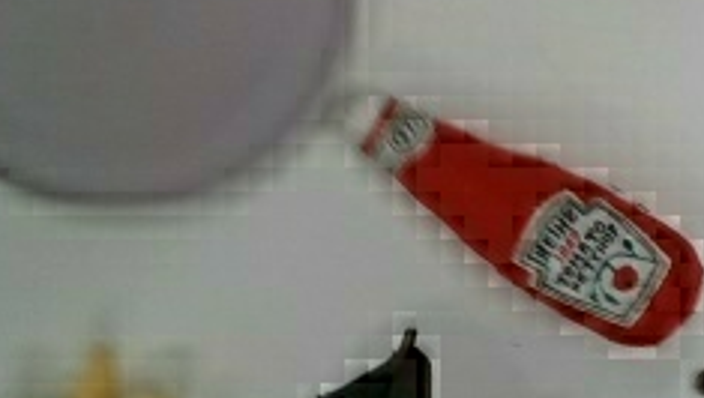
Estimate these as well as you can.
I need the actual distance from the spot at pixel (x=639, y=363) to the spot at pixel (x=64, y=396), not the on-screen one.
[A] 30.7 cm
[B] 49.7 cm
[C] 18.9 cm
[A] 30.7 cm

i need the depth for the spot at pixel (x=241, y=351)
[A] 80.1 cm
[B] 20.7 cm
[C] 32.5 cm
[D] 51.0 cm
[D] 51.0 cm

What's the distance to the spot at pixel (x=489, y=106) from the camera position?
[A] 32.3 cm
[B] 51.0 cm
[B] 51.0 cm

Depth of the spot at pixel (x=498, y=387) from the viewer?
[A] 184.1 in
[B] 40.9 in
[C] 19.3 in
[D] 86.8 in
[C] 19.3 in

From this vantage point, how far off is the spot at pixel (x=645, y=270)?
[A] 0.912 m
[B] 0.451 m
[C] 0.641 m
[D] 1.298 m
[B] 0.451 m

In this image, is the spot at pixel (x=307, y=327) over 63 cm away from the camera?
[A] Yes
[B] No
[B] No

